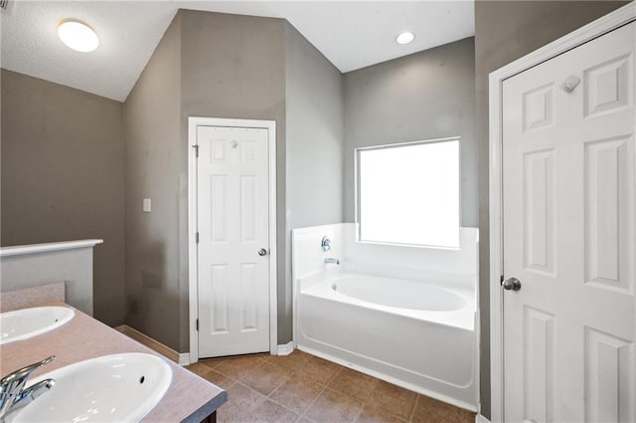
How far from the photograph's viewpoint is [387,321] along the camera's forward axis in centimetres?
196

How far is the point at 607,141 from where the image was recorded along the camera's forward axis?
3.46 ft

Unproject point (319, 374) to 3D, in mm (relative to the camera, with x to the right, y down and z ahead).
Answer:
(12, 1262, 2012)

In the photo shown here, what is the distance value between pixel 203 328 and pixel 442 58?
3.40 meters

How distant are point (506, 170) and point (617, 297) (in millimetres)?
699

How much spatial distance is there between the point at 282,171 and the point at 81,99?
7.20 feet

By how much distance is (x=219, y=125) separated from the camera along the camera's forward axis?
85.5 inches

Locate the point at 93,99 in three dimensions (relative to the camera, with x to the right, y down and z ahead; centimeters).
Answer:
(-228, -114, 264)

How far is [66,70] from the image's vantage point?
7.61ft

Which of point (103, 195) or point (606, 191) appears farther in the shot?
point (103, 195)

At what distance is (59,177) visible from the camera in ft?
8.06

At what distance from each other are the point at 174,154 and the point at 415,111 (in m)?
2.40

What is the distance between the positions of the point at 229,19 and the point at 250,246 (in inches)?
75.6

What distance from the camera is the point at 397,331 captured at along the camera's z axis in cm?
192

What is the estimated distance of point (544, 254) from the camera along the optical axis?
4.13 feet

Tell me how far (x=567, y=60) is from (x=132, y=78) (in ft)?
11.0

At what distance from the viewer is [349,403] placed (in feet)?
5.63

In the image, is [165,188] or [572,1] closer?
[572,1]

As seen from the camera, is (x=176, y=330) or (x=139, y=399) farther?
(x=176, y=330)

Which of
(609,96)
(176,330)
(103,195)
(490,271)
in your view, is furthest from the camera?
(103,195)

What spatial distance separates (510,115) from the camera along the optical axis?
1391mm

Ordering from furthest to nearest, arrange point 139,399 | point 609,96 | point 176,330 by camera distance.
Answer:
point 176,330 → point 609,96 → point 139,399

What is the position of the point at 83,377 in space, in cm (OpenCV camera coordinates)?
(-71, 51, 79)
